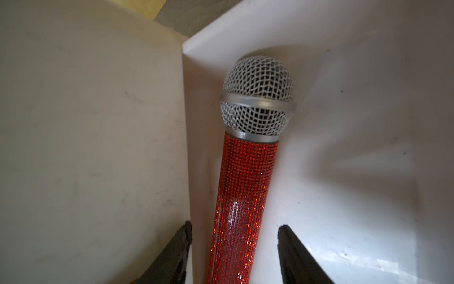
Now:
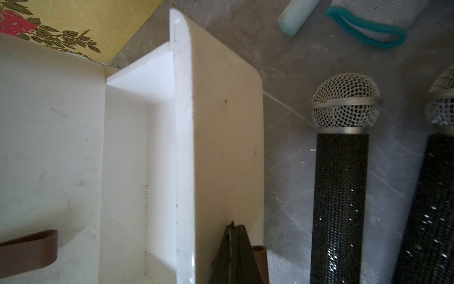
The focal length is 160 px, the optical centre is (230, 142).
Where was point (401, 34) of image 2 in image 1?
out of view
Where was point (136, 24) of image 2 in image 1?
[152, 13]
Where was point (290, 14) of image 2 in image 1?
out of view
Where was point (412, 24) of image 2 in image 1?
out of view
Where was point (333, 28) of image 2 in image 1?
out of view
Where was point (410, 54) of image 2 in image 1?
out of view
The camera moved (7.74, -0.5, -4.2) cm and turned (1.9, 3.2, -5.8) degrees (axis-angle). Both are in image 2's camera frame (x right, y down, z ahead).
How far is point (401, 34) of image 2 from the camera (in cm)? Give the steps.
In image 1: out of view, so can't triangulate
Depth by eye ~ 12.7 cm
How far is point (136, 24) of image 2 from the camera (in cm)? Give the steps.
In image 1: (152, 13)
Lens distortion: small, but non-square pixels can throw off triangulation
Depth by eye ~ 46.8 cm
